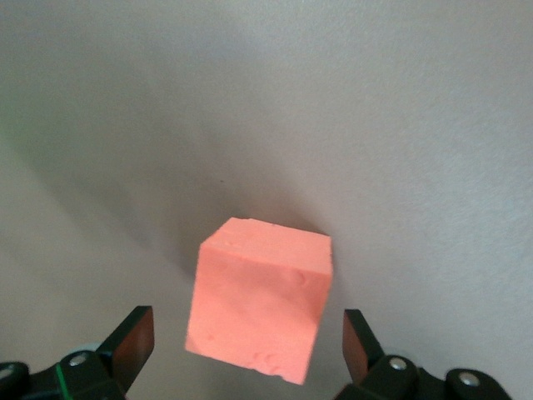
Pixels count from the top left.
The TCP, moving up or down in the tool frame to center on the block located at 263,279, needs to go 0.029 meters up.
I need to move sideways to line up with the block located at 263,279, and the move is 0.008 meters right.
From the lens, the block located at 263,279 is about 0.147 meters away.
